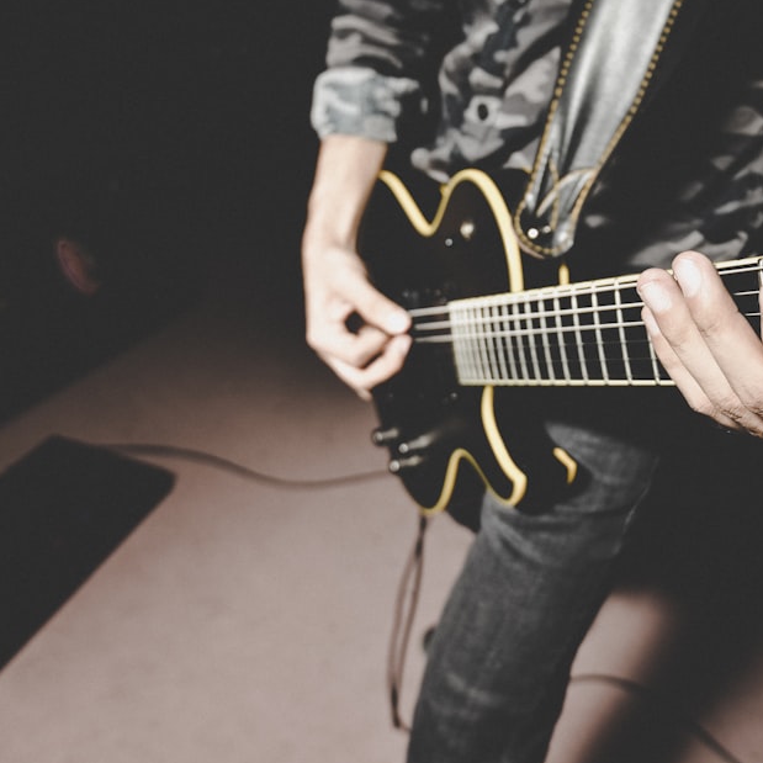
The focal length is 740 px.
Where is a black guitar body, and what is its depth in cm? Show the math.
Location: (429, 385)
Edge pixels: (432, 183), (473, 525)
Apparent size = sqrt((473 - 432)**2 + (525 - 183)**2) = 344 px
True size ~ 33.4 cm
Distance = focal length * true size / apparent size = 740 * 33.4 / 344 = 71.8 cm
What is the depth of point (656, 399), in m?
0.685
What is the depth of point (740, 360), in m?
0.408
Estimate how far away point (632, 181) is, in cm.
64.7
